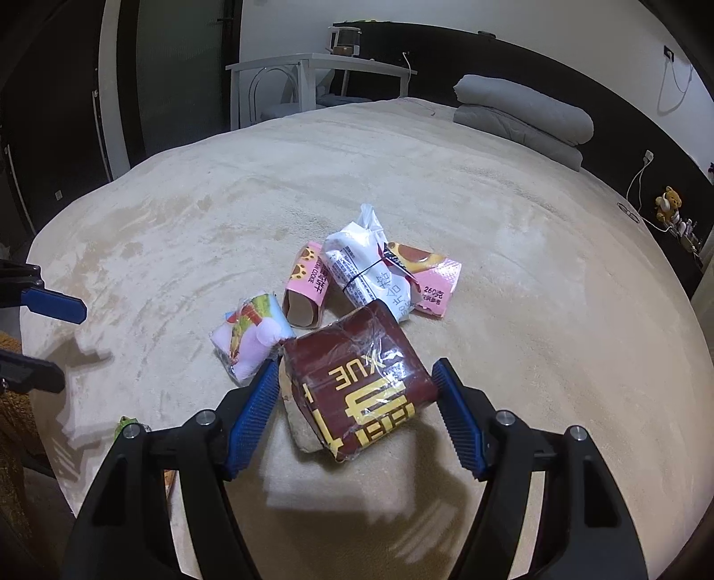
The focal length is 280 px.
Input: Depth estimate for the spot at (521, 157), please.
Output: approximately 68.2 cm
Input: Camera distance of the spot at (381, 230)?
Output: approximately 18.0 cm
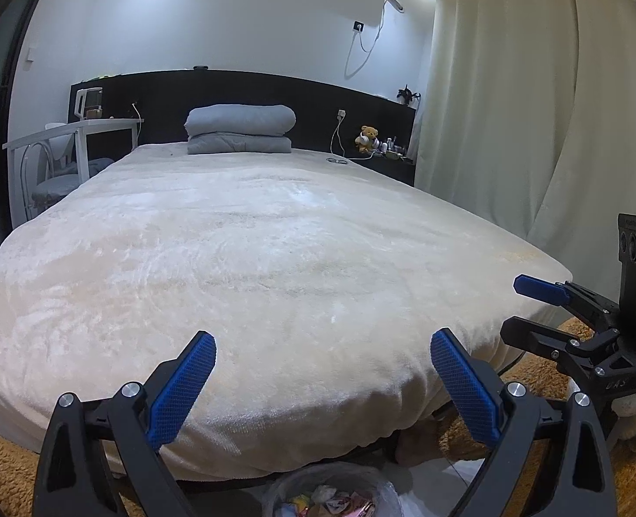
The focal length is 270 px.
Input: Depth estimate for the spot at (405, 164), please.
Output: approximately 215.0 cm
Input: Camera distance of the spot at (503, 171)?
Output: approximately 125.7 cm
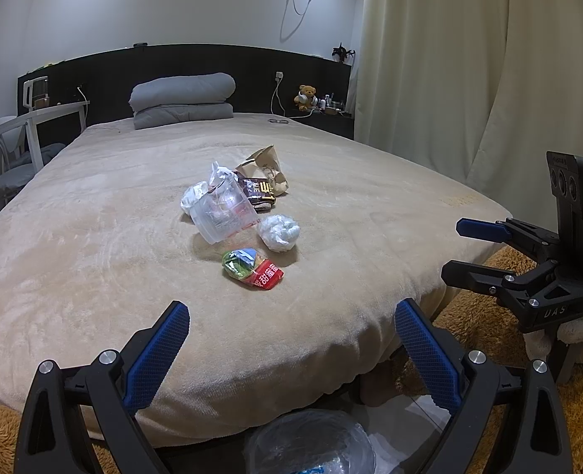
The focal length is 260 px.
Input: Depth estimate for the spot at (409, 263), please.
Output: approximately 36.1 cm
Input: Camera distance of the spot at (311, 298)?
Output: approximately 28.8 cm
